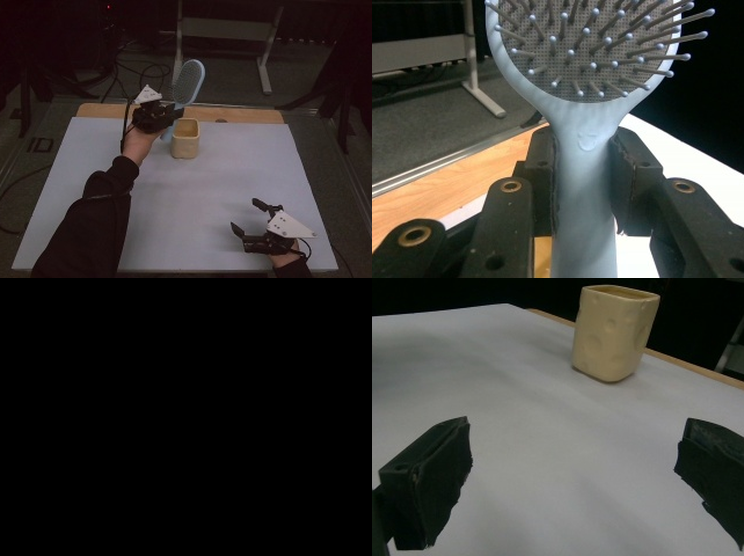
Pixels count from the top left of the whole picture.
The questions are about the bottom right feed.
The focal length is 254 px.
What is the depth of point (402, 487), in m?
0.06
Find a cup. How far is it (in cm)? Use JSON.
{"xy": [615, 331], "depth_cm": 30.4}
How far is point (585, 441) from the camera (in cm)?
24.5
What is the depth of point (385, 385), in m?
0.29
